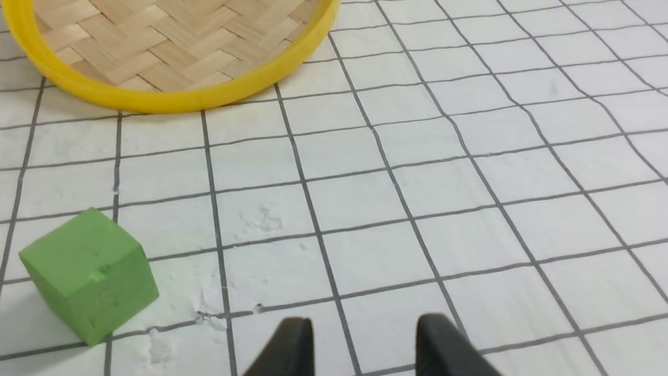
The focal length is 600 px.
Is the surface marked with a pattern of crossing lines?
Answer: Yes, it is.
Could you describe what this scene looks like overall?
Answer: A white surface with a grid of dark lines fills most of the view, with a few scuffed spots on it. A green block sits at the left, and a round woven item with a yellow rim is partly visible at the top left. Two dark gripper tips poke in at the bottom edge.
What's the depth to the woven yellow-rimmed lid at pixel [166, 20]? A rough figure will do.
Answer: That's 16 inches.
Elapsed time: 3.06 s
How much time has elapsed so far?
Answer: The elapsed time is 3.06 s.
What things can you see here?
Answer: I can see a green block, a round woven item with a yellow rim, a white gridded surface and two dark gripper tips.
Depth-wise, which is further back, the green cube at pixel [90, 273] or the point at [470, 24]?
Answer: I'd go with the point at [470, 24].
